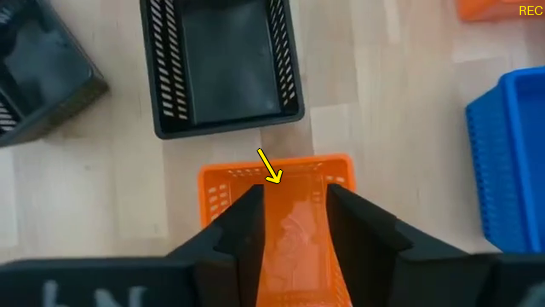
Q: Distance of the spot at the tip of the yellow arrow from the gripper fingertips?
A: 14.7 cm.
